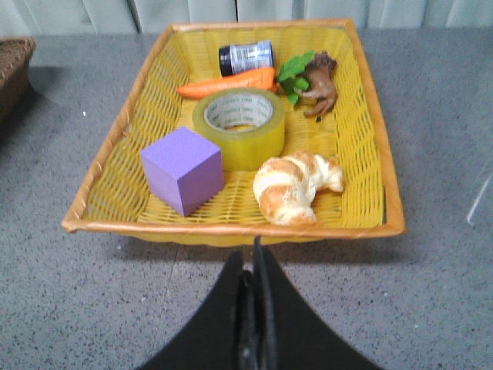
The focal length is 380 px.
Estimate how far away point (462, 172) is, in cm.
43.7
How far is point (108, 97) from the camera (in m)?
0.587
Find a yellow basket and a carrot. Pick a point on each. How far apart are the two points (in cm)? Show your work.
Yellow basket: pixel (113, 202), depth ≈ 37.2 cm
Carrot: pixel (260, 77), depth ≈ 51.6 cm
Gap in the image plane ≈ 21.9 cm
Depth gap = 51.6 - 37.2 = 14.4 cm
Distance = √(gap in the image plane² + depth gap²) = √(21.9² + 14.4²) = 26.2 cm
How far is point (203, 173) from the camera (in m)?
0.376
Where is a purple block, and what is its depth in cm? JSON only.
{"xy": [182, 163], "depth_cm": 36.3}
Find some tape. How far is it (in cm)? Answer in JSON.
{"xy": [242, 119], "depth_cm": 49.9}
